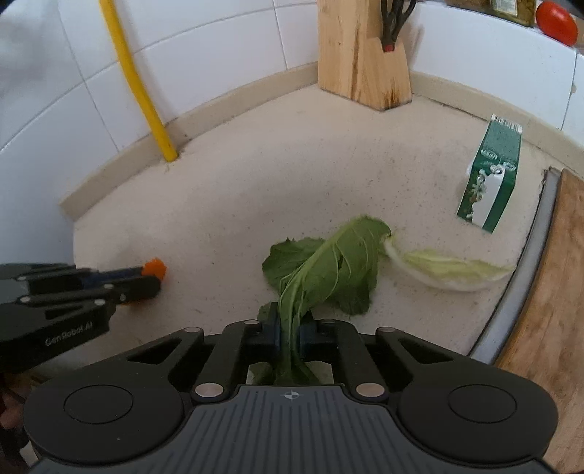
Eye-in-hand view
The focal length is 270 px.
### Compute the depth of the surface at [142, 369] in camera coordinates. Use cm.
5.9 centimetres

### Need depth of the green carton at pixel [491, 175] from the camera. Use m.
0.152 metres

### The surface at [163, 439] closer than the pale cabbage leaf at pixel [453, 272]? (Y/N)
Y

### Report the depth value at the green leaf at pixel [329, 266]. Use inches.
5.5 inches

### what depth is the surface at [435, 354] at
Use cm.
6.8 centimetres

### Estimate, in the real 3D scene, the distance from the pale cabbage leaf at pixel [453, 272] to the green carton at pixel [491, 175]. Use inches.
3.1 inches

